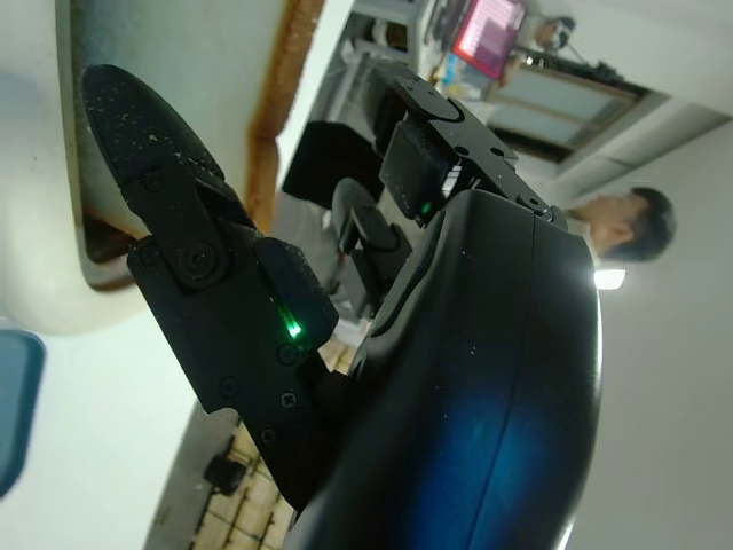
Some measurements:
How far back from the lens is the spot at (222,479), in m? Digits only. 2.049
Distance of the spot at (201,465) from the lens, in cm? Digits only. 205.5
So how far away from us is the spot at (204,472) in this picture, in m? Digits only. 2.080
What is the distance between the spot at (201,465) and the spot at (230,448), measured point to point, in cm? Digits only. 19.7
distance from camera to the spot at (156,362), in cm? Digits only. 42.1
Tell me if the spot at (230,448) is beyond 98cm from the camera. yes
